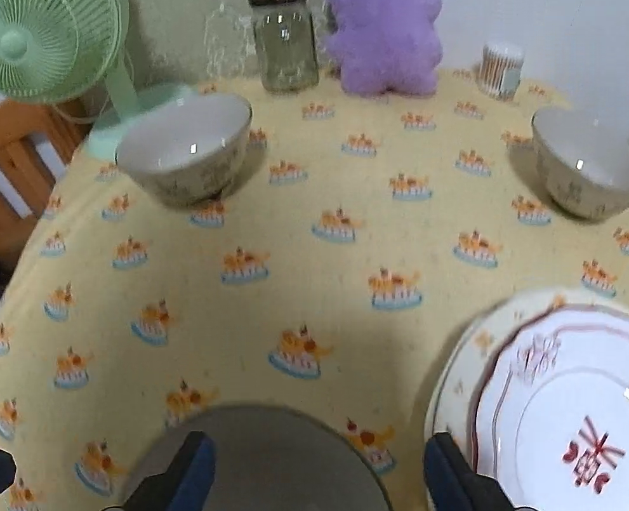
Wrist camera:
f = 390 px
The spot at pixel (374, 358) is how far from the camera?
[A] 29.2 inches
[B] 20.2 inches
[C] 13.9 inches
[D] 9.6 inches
D
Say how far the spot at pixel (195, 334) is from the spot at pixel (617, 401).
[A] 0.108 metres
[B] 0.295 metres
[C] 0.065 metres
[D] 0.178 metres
B
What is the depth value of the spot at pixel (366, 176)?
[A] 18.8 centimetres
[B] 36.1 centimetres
B
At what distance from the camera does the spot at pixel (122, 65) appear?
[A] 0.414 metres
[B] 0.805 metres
A
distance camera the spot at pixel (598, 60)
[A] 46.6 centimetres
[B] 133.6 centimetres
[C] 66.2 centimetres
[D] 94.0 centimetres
A
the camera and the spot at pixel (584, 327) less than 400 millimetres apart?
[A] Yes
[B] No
A
